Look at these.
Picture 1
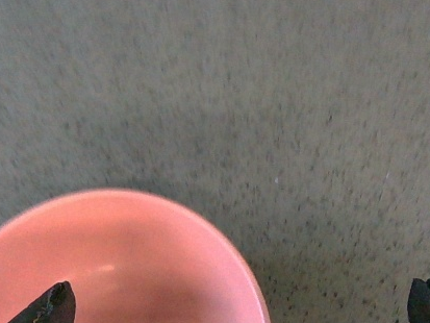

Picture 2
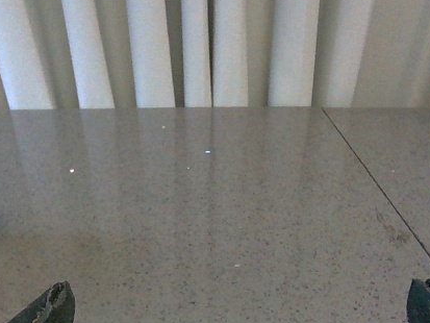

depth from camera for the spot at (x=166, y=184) about 0.470 m
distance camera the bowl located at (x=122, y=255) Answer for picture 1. about 0.197 m
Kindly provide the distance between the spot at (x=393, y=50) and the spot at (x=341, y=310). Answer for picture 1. about 0.178 m
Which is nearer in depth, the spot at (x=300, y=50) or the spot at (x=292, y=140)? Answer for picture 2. the spot at (x=292, y=140)
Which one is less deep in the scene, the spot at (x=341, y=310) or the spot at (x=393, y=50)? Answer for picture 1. the spot at (x=341, y=310)
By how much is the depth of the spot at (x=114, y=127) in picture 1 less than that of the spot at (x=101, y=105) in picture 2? 0.456 m
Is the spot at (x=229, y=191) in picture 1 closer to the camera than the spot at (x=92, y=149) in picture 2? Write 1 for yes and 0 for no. 1
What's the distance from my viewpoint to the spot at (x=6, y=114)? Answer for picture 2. about 0.678 m
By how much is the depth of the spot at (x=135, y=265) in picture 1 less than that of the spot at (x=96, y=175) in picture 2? 0.288 m
